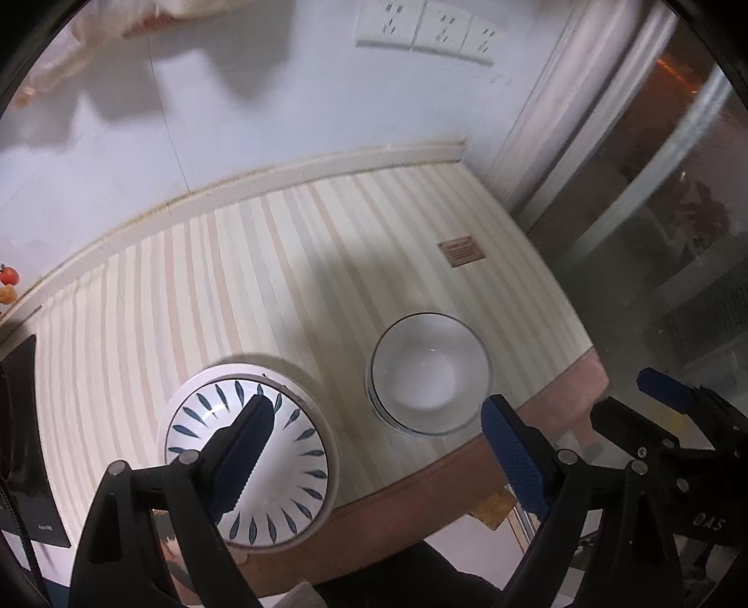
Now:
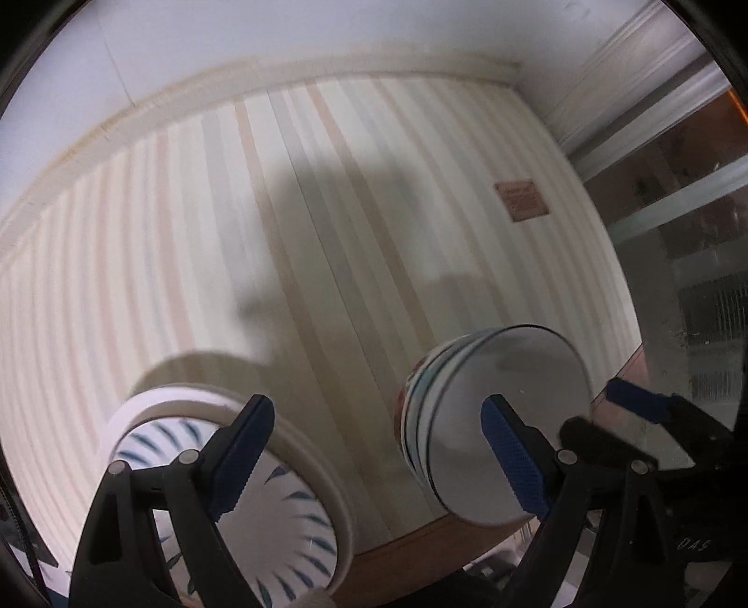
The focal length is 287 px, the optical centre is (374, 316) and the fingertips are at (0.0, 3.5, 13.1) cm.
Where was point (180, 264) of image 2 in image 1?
[232, 302]
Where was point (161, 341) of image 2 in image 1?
[219, 347]
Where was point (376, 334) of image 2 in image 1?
[356, 342]
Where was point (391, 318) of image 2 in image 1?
[365, 332]
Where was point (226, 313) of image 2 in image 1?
[264, 332]
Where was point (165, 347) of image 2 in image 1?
[221, 351]
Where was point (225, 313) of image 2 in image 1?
[263, 332]
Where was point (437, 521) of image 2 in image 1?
[413, 476]
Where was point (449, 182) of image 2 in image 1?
[404, 247]
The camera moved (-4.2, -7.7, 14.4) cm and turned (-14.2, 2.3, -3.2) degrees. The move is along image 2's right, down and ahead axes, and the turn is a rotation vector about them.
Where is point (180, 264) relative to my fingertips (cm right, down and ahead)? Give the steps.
In image 1: (232, 302)
Lens distortion: too large to triangulate
Depth by eye ~ 22.0 cm
Right of the camera ~ -18.2 cm
Down from the camera ~ -4.9 cm
Offset = (right, down, depth) - fingertips = (-18.2, -4.9, 22.0) - (0.0, 3.5, 13.1) = (-18.2, -8.4, 8.9) cm
Between the fingers? no
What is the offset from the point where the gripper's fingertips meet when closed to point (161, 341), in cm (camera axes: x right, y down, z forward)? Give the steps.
In image 1: (219, 347)
Lens distortion: large, but it has little effect on this depth
Corrected for the turn = (219, 347) rotated by (14.2, -2.3, 3.2) degrees = (203, 266)
Parallax in y = 266 - 341 = -75 px
Pixels from centre = 266 - 316 = -50 px
Depth = (focal length * move down - pixels from centre * move ahead) / parallax = (287 * (-7.7) - (-50) * 14.4) / (-75) = (-2209.9 - (-720)) / (-75) = -1489.9 / (-75) = 19.9 cm
Right of the camera ~ -18.6 cm
Down from the camera ~ 2.1 cm
Offset = (right, down, depth) - fingertips = (-18.6, 2.1, 19.9) - (0.0, 3.5, 13.1) = (-18.6, -1.4, 6.8) cm
Between the fingers? no
